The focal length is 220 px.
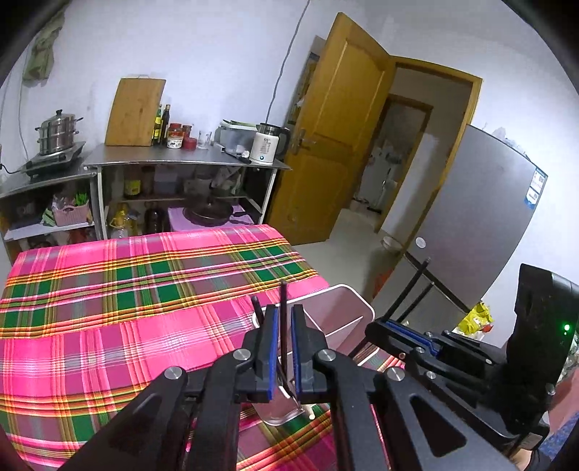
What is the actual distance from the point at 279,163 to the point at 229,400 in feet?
4.65

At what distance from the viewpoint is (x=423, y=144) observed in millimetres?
2211

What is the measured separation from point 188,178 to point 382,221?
2.63 m

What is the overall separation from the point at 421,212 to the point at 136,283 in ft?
9.83

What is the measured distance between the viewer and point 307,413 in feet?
0.83

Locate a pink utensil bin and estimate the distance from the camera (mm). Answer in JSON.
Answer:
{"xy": [352, 301], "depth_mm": 287}

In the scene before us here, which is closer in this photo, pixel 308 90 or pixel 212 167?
pixel 308 90

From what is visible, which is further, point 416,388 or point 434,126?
point 434,126

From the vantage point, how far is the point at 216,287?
1.322ft

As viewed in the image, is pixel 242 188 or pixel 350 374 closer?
pixel 350 374

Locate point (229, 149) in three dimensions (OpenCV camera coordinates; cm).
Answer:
(-36.8, -66.9, 129.0)

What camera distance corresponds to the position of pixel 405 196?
2.62m

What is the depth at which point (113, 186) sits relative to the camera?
984 mm

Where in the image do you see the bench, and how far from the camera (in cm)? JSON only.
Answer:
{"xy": [108, 297], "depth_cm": 28.8}

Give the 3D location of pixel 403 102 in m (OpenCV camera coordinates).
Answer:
(1.656, -2.142, 2.301)

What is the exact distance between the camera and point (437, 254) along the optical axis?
3.019ft

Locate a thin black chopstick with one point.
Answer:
(283, 322)

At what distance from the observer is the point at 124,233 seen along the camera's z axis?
1090 millimetres

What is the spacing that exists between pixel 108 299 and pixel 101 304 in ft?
0.06

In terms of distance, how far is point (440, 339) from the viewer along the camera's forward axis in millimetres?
138
